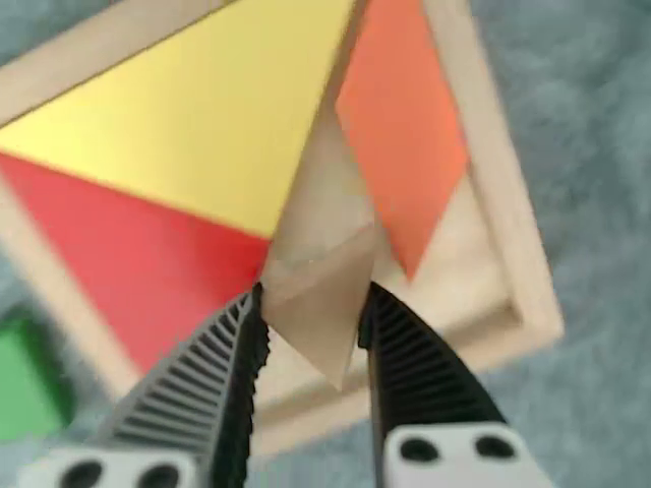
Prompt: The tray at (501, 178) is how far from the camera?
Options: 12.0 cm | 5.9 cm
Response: 12.0 cm

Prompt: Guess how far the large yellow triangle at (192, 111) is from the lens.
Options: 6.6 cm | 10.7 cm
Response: 10.7 cm

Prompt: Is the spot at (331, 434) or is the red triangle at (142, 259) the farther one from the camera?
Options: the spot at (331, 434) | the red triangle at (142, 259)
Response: the spot at (331, 434)

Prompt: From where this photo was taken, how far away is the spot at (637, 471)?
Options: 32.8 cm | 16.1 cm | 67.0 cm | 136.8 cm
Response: 16.1 cm

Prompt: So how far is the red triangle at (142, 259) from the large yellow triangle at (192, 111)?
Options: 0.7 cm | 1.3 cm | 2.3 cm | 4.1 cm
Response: 4.1 cm

